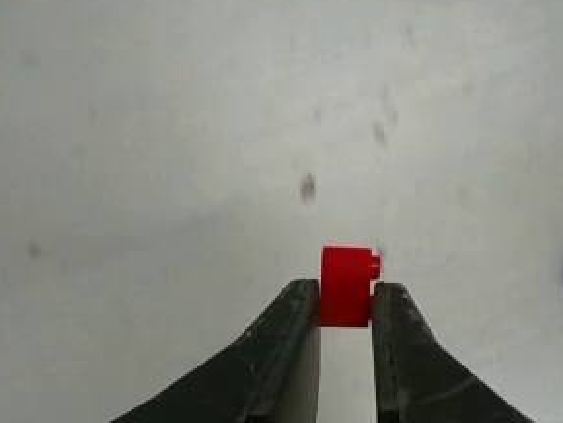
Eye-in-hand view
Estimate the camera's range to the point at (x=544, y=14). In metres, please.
~0.211 m

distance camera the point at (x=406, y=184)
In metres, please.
~0.204 m

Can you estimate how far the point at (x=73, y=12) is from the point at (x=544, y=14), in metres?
~0.129 m

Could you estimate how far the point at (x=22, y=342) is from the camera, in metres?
~0.197 m

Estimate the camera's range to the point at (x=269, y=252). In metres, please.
~0.201 m

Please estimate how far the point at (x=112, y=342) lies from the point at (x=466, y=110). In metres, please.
~0.111 m

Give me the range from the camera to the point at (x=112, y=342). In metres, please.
~0.197 m

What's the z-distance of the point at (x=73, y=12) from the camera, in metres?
~0.207 m

